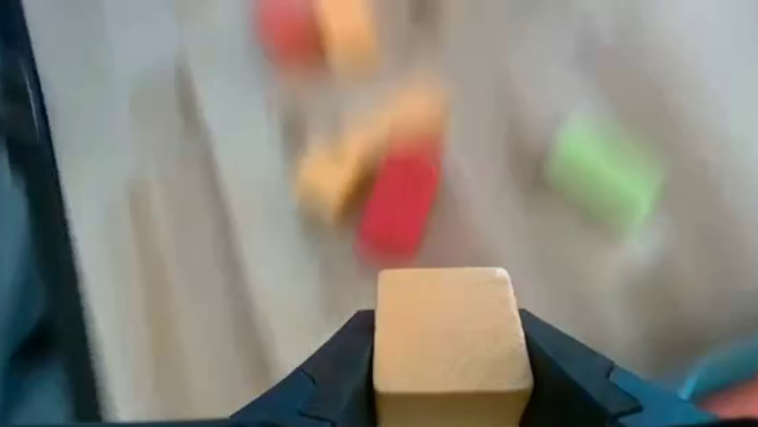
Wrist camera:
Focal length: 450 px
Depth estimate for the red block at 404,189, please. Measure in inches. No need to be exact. 9 in
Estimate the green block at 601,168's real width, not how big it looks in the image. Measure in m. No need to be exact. 0.06 m
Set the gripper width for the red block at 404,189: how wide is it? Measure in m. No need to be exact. 0.03 m
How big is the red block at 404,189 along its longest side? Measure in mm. 68 mm
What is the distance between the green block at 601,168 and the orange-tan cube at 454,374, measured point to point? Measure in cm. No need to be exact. 20 cm
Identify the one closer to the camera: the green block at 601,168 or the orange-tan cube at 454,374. the orange-tan cube
